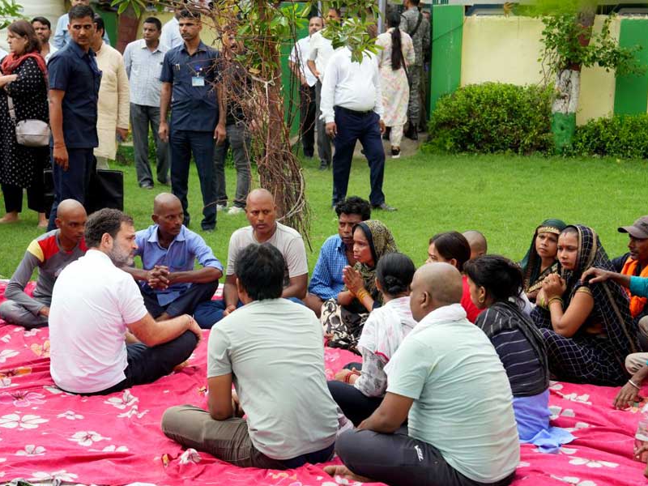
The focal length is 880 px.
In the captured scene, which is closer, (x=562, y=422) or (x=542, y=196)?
(x=562, y=422)

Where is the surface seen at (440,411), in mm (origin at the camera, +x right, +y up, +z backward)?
(466, -673, -3538)

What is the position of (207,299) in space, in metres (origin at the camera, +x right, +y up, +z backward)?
(-0.84, -0.41, -6.35)

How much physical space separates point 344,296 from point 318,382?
208 cm

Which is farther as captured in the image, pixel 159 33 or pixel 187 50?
pixel 159 33

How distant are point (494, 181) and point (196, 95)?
14.7 ft

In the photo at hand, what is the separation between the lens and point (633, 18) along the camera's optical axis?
12786 millimetres

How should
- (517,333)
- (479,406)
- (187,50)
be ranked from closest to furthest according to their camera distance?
(479,406)
(517,333)
(187,50)

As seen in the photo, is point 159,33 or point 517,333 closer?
point 517,333

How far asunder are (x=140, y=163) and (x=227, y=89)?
426 centimetres

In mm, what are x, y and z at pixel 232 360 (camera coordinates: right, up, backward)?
(-394, -501, -3770)

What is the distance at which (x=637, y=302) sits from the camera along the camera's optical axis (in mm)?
5686

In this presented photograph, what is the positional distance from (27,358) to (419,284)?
2.87 metres

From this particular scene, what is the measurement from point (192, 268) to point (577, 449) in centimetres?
313

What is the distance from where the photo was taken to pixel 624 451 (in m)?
4.30

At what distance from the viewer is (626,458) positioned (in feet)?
14.0

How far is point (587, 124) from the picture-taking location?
518 inches

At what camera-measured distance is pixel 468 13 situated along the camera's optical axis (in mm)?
14176

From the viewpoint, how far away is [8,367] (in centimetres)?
527

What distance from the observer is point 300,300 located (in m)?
6.08

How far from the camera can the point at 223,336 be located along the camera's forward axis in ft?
12.3

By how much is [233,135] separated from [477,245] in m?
4.34

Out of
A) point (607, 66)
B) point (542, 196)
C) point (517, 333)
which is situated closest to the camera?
point (517, 333)
